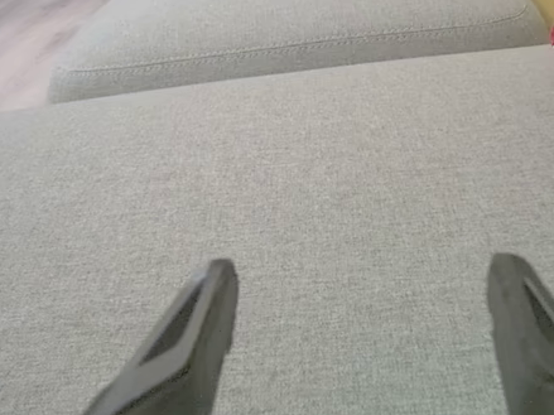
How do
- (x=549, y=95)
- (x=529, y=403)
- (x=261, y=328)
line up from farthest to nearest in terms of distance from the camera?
(x=549, y=95), (x=261, y=328), (x=529, y=403)

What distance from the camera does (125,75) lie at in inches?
26.72

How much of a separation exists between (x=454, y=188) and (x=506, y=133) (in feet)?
0.199

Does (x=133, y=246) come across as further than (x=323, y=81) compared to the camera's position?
No

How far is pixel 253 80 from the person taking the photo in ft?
1.493

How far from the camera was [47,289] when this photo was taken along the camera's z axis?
262 mm

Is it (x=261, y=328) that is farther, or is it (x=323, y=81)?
(x=323, y=81)

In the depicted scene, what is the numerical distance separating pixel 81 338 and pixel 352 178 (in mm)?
137

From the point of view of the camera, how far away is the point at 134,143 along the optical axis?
0.365m

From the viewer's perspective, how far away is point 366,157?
309mm

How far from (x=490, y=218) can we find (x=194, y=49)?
19.04 inches

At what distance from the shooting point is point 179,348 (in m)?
0.088

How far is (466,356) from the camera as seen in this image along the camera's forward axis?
0.647ft

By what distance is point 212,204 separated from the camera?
293 mm

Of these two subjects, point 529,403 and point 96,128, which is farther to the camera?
point 96,128

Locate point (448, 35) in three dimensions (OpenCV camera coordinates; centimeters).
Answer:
(17.8, -17.8, 63.3)

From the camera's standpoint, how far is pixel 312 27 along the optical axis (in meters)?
0.656

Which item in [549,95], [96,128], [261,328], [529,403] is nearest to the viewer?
[529,403]

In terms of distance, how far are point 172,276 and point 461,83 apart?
0.226 metres

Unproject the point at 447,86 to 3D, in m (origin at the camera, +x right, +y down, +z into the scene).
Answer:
(0.106, -0.075, 0.378)

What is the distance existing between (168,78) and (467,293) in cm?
51.5

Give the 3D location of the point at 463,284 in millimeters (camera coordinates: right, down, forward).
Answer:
(69, 29, 223)

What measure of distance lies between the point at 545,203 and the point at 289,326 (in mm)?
123
